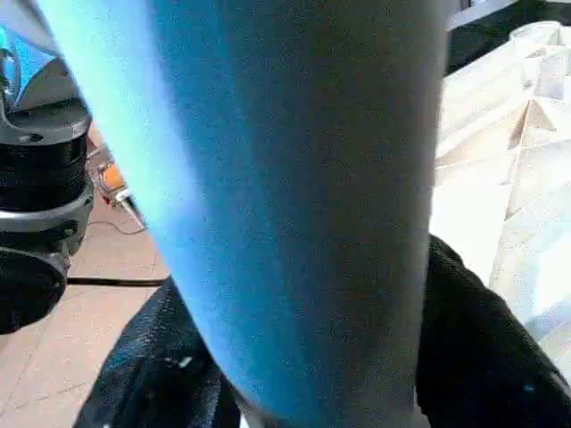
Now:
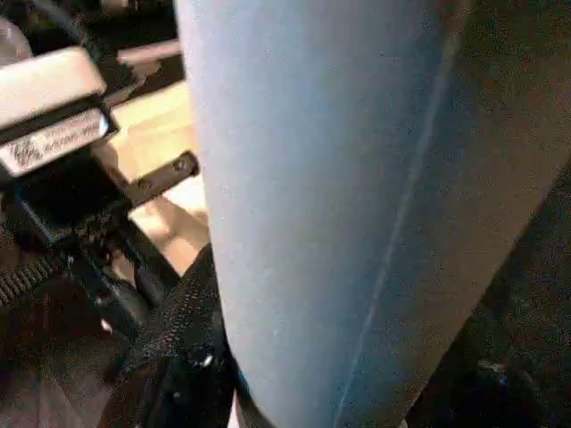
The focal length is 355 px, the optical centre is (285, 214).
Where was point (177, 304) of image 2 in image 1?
on the gripper
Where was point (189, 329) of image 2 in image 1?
on the gripper
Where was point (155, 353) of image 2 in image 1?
on the gripper
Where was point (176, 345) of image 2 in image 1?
on the gripper
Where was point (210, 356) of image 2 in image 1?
on the gripper
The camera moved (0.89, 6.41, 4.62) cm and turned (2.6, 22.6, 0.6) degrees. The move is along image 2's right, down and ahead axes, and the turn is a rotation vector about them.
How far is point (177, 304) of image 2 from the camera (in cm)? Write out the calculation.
Match in image 1: it moves with the camera, so can't triangulate
Depth by eye ≈ 8.0 cm
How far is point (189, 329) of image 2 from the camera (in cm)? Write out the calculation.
Match in image 1: it moves with the camera, so can't triangulate
Depth by eye ≈ 7.5 cm
